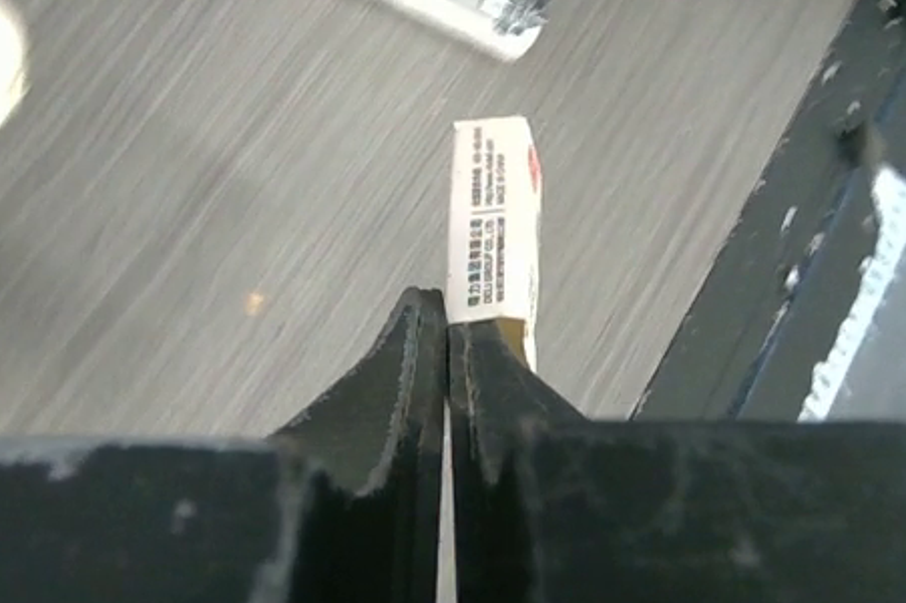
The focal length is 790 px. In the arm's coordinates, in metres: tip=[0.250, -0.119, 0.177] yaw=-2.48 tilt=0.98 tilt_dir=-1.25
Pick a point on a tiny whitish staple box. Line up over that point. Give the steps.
Tiny whitish staple box: at (493, 246)
Spot straight below the gripper: (249, 270)
Error right in the image ≈ 0.002 m
Error up in the image ≈ 0.012 m
Image right, in the arm's axes = (cos(yaw), sin(yaw)) = (cos(-2.48), sin(-2.48)) = (-0.789, -0.614)
Image up, in the arm's axes = (-sin(yaw), cos(yaw)) = (0.614, -0.789)
Move = error right × image right + error up × image up = 0.002 × (-0.789, -0.614) + 0.012 × (0.614, -0.789) = (0.006, -0.011) m
Target = tip + move = (0.250, -0.119) + (0.006, -0.011) = (0.256, -0.130) m
Length of the move = √(0.006² + (-0.011)²) = 0.013 m
Lined up to begin with (within 0.02 m)? 0.013 < 0.02, so yes
